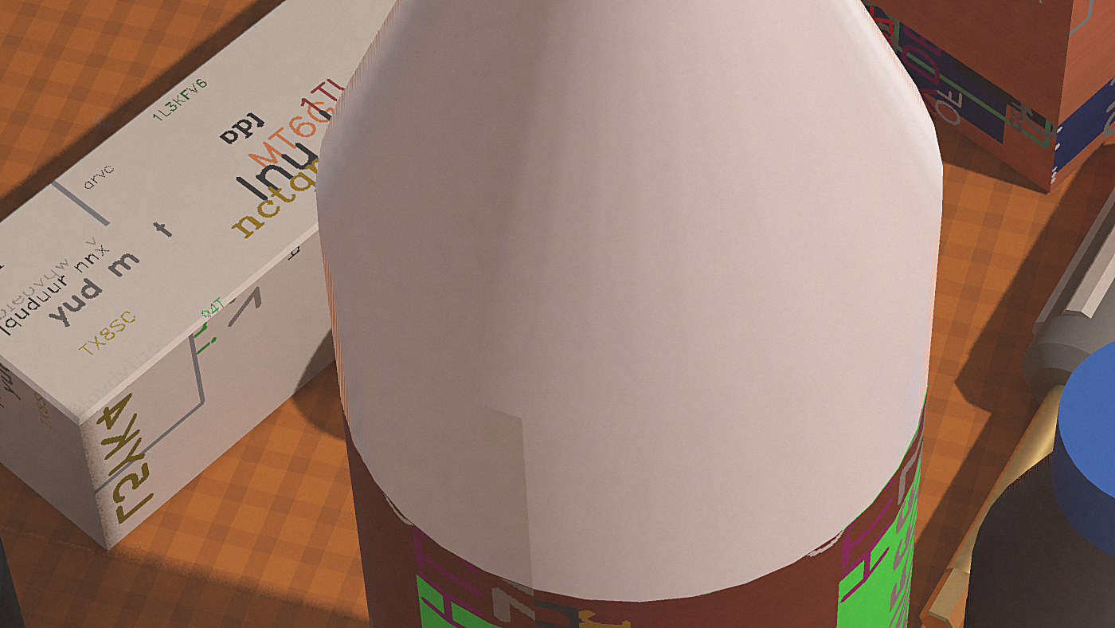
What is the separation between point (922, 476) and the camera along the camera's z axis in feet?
2.10

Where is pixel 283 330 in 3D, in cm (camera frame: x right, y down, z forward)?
(-4.8, 0.3, 63.8)

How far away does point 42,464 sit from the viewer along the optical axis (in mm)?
630

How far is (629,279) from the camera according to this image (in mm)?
409

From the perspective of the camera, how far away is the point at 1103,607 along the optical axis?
1.635 ft

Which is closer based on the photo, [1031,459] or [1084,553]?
[1084,553]

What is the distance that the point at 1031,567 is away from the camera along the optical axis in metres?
0.51

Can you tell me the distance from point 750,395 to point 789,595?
45 mm

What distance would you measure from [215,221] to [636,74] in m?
0.24

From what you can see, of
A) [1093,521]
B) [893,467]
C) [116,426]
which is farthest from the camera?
[116,426]

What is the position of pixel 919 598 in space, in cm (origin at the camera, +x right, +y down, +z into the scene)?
(6.2, 4.9, 62.4)

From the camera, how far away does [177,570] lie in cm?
63.2

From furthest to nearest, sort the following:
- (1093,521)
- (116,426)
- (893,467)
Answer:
(116,426)
(1093,521)
(893,467)

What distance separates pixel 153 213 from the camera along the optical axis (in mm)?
630

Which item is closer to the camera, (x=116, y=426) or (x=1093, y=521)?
(x=1093, y=521)

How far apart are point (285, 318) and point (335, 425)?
0.081 feet

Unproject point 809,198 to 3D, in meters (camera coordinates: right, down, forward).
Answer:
(0.029, -0.013, 0.412)

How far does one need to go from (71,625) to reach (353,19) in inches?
4.72

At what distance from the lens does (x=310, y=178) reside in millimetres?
634

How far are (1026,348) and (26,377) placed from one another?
179 mm

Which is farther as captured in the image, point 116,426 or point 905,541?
point 116,426

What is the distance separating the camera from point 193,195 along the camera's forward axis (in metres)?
0.63
